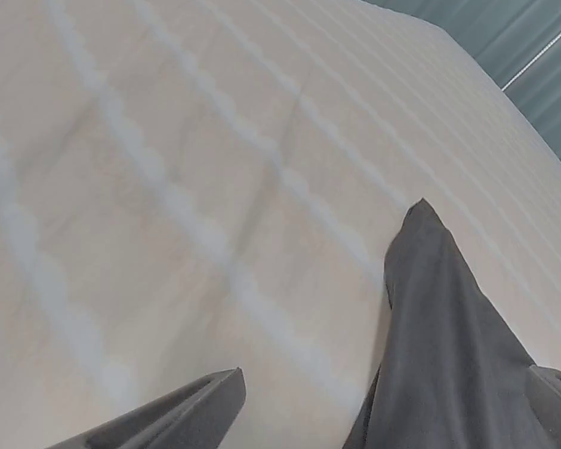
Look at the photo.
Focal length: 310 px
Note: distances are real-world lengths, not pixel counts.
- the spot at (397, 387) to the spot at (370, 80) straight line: 351 millimetres.
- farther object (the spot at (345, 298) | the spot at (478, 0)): The spot at (478, 0).
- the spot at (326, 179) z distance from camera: 230 millimetres.
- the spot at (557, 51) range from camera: 812 millimetres.
